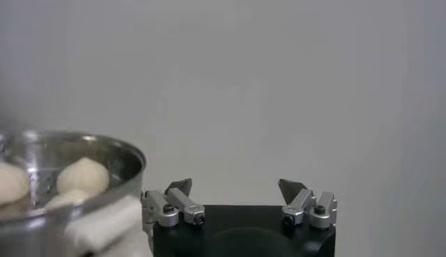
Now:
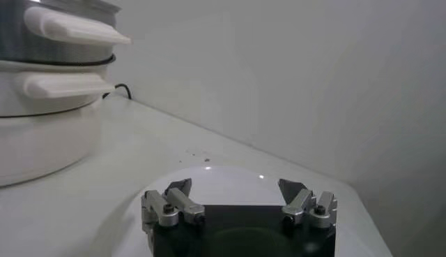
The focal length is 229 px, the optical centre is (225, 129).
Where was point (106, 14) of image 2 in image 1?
[132, 190]
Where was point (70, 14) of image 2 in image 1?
[100, 213]
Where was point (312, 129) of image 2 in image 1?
[356, 236]
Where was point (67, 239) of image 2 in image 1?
out of view
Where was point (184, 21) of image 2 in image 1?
[208, 133]
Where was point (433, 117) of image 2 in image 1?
out of view
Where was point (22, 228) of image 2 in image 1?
out of view
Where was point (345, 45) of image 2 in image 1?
[375, 148]
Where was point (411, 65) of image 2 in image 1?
out of view
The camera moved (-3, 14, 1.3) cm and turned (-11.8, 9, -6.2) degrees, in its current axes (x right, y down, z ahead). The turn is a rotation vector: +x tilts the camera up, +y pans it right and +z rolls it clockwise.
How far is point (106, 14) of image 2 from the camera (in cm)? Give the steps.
Same point in image 1: (132, 190)
Lens distortion: small
With the camera's turn undone = (132, 190) rotated by (11.8, -9, 6.2) degrees = (86, 132)
Shift in y = 132 − 14 = 118 px
Pixels from centre = 132 − 129 = 3 px
Depth = (focal length × move down − pixels from centre × move ahead) ÷ shift = (229 × 14 − 3 × 1.3) ÷ 118 = (3206 − 3.9) ÷ 118 = 3202.1 ÷ 118 = 27.1 cm
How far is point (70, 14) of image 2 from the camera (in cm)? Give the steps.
Same point in image 1: (100, 213)
Lens distortion: small
With the camera's turn undone = (100, 213) rotated by (11.8, -9, 6.2) degrees = (50, 152)
Shift in y = 152 − 14 = 138 px
Pixels from centre = 152 − 129 = 23 px
Depth = (focal length × move down − pixels from centre × move ahead) ÷ shift = (229 × 14 − 23 × 1.3) ÷ 138 = (3206 − 29.9) ÷ 138 = 3176.1 ÷ 138 = 23.0 cm
